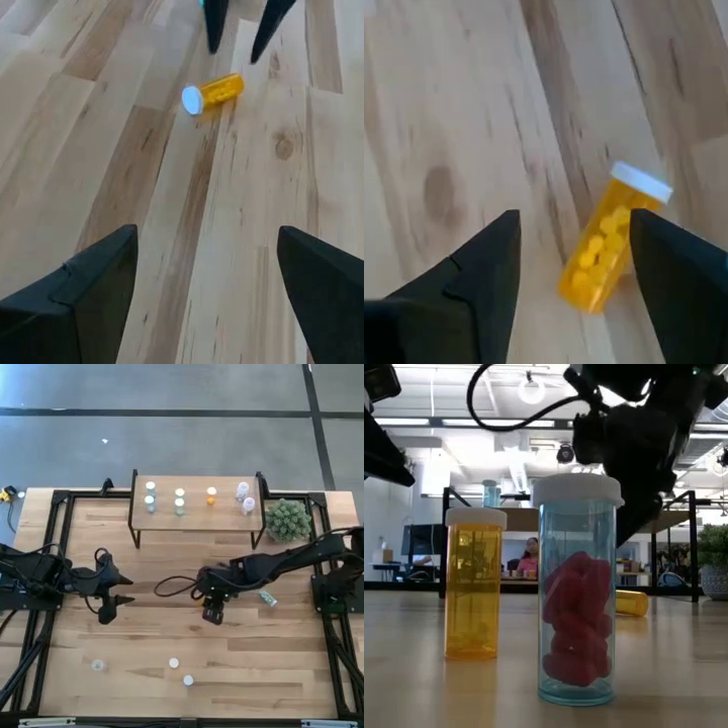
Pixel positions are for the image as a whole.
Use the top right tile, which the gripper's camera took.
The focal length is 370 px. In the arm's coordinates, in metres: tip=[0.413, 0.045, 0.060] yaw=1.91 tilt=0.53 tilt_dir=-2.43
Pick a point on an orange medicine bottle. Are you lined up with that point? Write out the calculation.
Orange medicine bottle: at (613, 239)
Going straight down, the gripper lands at: (595, 219)
Offset right in the image ≈ 0.007 m
Offset up in the image ≈ -0.009 m
Image right, in the arm's axes = (cos(yaw), sin(yaw)) = (cos(1.91), sin(1.91)) = (-0.333, 0.943)
Image up, in the arm's axes = (-sin(yaw), cos(yaw)) = (-0.943, -0.333)
Move = offset right · image right + offset up · image up = 0.007 · (-0.333, 0.943) + (-0.009) · (-0.943, -0.333) = (0.006, 0.010) m
New position = tip + move = (0.413, 0.045) + (0.006, 0.010) = (0.419, 0.055) m
Length of the move = √(0.006² + 0.010²) = 0.012 m
Lined up (within 0.02 m)? 0.012 < 0.02, so yes
